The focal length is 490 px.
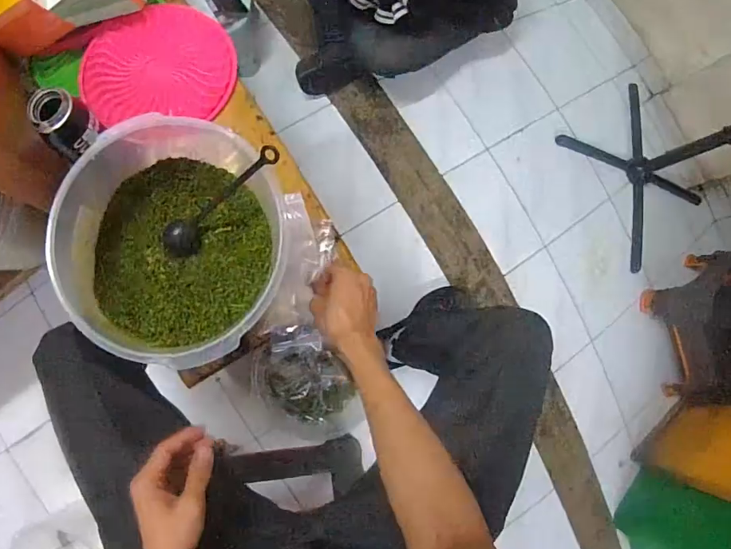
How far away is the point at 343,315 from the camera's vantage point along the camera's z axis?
1.941 feet

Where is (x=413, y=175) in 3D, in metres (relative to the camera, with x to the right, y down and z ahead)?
(0.124, -0.247, 1.222)

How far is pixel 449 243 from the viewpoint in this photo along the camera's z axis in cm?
122.2

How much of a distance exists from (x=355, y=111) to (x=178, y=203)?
76.5 cm

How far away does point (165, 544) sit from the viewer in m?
0.355

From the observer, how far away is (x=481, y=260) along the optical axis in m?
1.250

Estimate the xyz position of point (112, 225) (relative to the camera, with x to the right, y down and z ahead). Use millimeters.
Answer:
(-311, -66, 552)

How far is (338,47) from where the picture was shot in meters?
1.144

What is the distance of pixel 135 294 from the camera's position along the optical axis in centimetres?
52.6

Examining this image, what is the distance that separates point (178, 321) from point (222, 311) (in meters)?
0.050

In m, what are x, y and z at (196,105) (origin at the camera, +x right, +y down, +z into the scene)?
(-0.240, -0.254, 0.666)

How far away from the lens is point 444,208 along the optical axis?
4.037 feet

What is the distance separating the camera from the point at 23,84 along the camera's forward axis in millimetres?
631

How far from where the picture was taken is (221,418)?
3.687ft
